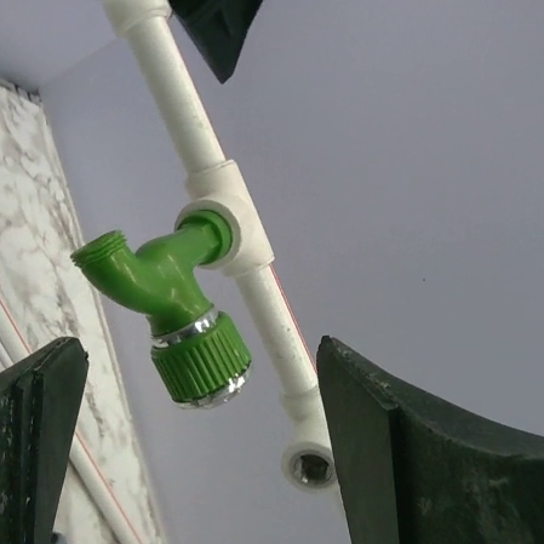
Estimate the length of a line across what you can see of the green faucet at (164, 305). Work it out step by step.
Real size ≈ 6.8 cm
Opposite edges: (150, 241), (188, 405)
Size in pixels = √((188 - 150)² + (405 - 241)²) = 168 px
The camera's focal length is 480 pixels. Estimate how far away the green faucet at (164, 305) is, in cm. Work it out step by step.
Distance from the camera = focal length · real size / size in pixels = 480 · 6.8 / 168 = 19.4 cm
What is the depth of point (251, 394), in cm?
71.5
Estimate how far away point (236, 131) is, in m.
0.733
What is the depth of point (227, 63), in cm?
34.0
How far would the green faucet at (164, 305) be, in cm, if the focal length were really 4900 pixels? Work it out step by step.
Distance from the camera = focal length · real size / size in pixels = 4900 · 6.8 / 168 = 198.3 cm
